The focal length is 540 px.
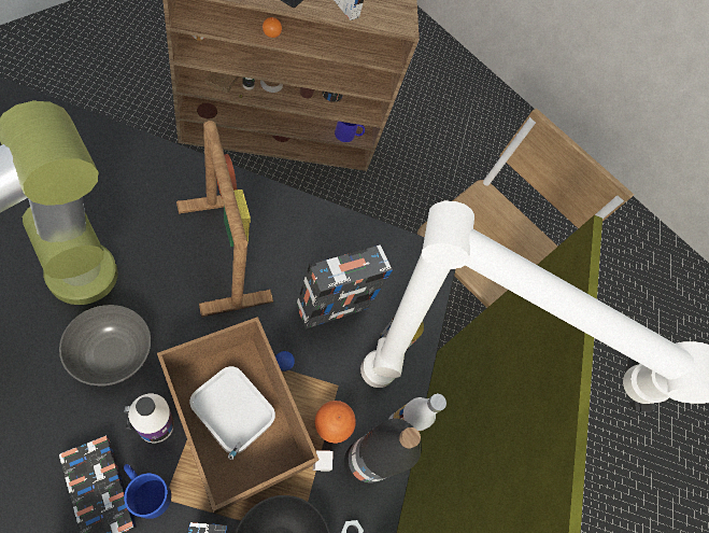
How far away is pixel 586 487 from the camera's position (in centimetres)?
212.7

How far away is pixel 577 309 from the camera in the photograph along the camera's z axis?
0.693 m

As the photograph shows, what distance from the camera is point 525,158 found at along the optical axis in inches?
75.20

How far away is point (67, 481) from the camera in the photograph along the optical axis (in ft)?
3.093

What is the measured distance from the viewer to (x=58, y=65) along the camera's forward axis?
2474 millimetres

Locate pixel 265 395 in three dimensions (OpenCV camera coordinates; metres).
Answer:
(-0.188, 0.271, 1.123)

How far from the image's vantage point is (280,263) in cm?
127.3

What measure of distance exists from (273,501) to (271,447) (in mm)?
111

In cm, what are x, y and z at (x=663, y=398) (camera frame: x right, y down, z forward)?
(49.8, 21.3, 86.3)

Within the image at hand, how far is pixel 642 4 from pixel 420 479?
2.216 metres

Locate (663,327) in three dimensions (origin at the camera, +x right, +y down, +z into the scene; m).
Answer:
(1.476, 0.293, 2.567)

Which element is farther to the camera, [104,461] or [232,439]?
[232,439]

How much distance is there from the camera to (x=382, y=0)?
1.971m

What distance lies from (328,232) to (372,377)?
15.24 inches

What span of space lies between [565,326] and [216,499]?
775 millimetres

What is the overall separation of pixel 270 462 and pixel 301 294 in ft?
1.144

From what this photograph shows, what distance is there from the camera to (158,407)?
0.929 m

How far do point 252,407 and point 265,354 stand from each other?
115mm

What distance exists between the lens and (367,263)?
42.64 inches
